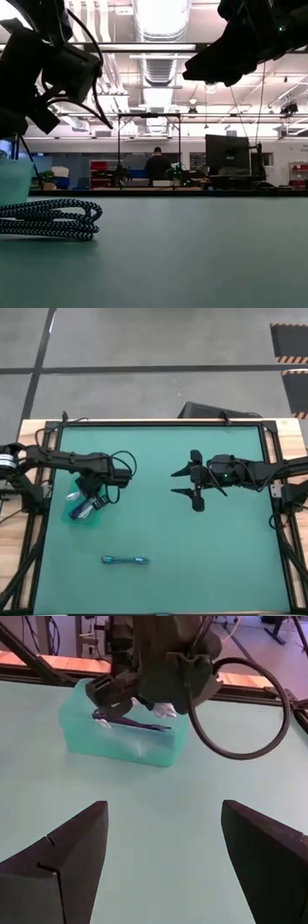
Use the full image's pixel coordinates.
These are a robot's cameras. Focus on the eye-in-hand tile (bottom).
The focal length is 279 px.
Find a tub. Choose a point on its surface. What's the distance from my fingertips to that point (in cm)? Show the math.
Where the fingertips would meet: pixel (172, 814), depth ≈ 10.9 cm
Tub: pixel (121, 736), depth ≈ 38.0 cm
Forward = object depth − fingertip depth = 38.0 − 10.9 = 27.1 cm
Right of the fingertips ≈ -4.3 cm
Down from the fingertips ≈ -6.1 cm
Straight-line distance = √(forward² + right² + down²) = √(27.1² + (-4.3)² + (-6.1)²) = 28.1 cm
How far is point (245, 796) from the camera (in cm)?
38.9
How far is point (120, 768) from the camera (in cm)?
40.4
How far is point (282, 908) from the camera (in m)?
0.07
